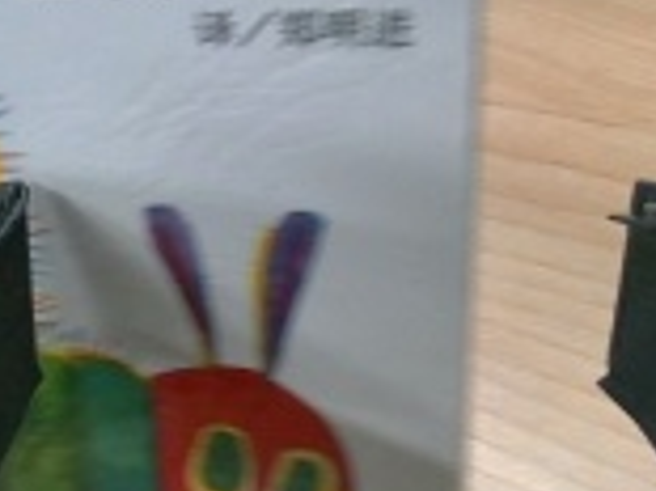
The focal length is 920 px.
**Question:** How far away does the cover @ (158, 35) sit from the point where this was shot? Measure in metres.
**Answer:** Roughly 0.093 meters.

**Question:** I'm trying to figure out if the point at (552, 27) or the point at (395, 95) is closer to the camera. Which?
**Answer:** The point at (395, 95).

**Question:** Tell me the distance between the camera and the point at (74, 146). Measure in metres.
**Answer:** Roughly 0.090 meters.

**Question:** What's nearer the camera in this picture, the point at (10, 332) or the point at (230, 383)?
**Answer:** The point at (10, 332).

